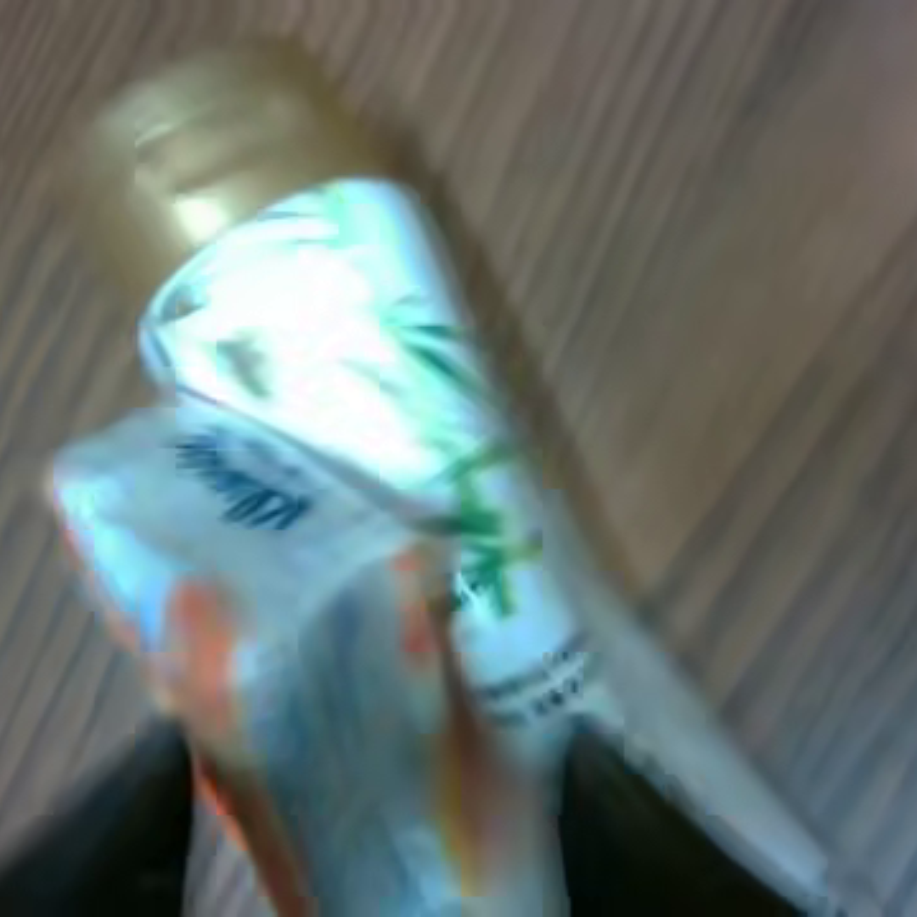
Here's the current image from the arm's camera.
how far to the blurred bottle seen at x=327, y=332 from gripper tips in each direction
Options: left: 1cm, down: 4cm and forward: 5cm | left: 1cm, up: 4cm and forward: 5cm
left: 1cm, up: 4cm and forward: 5cm
